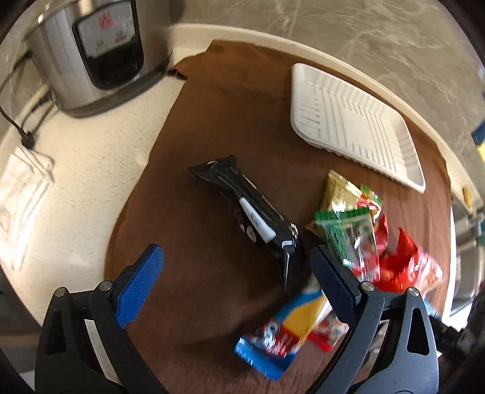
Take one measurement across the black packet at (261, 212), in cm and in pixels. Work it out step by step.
Actual size ≈ 3.8 cm
Edges: (241, 229), (273, 204)
Apparent size = √((273 − 241)² + (229 − 204)²) = 41 px
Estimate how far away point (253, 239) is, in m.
0.171
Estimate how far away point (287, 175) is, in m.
0.210
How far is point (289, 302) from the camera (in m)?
0.153
